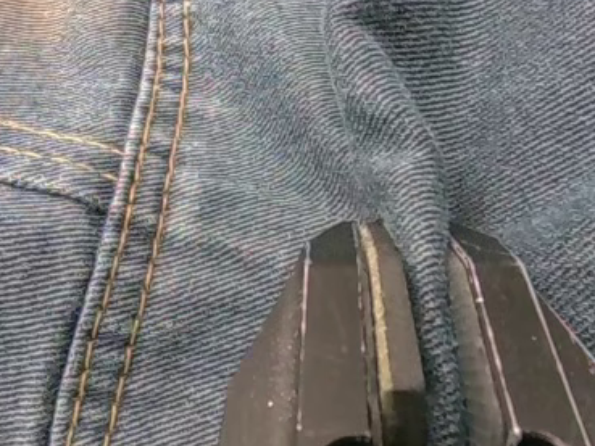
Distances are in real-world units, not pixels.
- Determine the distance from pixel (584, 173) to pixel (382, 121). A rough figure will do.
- Around 3 cm.
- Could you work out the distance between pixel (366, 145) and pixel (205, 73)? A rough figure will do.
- Around 4 cm.
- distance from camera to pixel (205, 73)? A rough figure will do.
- Around 12 cm.
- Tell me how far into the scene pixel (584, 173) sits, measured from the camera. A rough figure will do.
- Around 9 cm.
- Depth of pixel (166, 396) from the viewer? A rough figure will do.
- Around 9 cm.
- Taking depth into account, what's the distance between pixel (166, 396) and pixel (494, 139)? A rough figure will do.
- Around 6 cm.
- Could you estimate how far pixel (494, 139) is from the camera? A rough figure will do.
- Around 10 cm.
